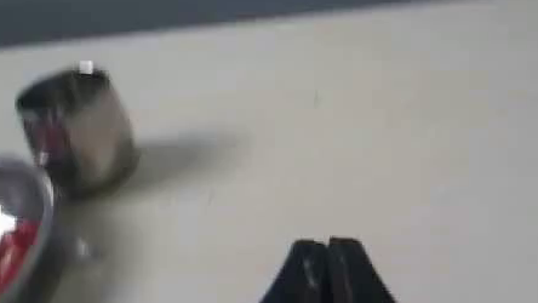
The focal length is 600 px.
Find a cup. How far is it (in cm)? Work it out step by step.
Location: (76, 130)
Edge pixels: (53, 74), (104, 189)
Span in the image = √((104 - 53)² + (189 - 74)²) = 126 px
Real span ≈ 9.8 cm
Depth = focal length × real span / span in the image = 600 × 9.8 / 126 = 46.7 cm
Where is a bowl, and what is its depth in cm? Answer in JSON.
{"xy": [12, 286], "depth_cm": 34.0}
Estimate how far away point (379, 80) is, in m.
0.558
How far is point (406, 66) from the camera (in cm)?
57.6
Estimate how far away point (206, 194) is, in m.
0.450
